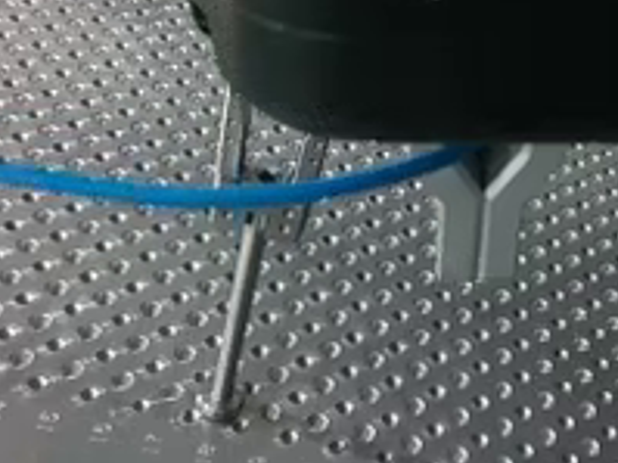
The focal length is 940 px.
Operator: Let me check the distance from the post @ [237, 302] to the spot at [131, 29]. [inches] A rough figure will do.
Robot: about 11 inches
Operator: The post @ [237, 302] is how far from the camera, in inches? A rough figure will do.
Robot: about 14 inches
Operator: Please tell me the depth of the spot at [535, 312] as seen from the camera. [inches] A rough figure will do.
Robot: about 18 inches
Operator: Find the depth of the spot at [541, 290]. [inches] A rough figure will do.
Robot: about 19 inches
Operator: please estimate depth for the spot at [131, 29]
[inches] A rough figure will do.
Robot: about 23 inches
